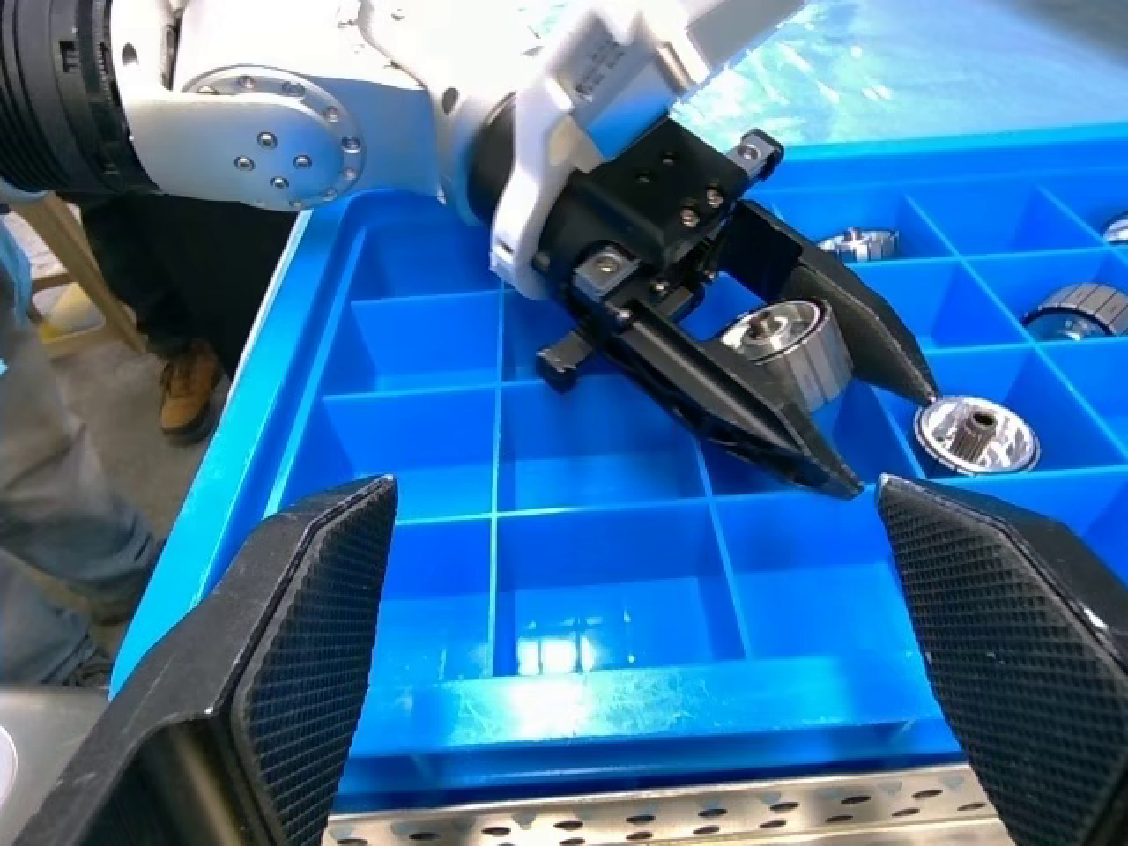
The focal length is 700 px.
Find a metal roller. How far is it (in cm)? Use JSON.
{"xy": [794, 335], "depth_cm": 17.4}
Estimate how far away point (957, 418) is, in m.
0.201
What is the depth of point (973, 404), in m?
0.203
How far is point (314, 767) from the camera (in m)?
0.068
